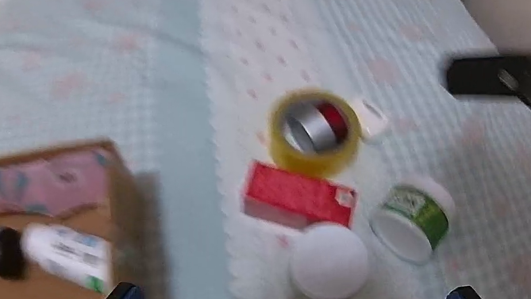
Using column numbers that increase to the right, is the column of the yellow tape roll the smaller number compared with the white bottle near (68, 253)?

no

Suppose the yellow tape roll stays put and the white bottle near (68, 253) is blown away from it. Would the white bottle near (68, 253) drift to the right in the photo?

no

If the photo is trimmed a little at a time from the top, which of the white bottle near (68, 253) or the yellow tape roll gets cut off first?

the yellow tape roll

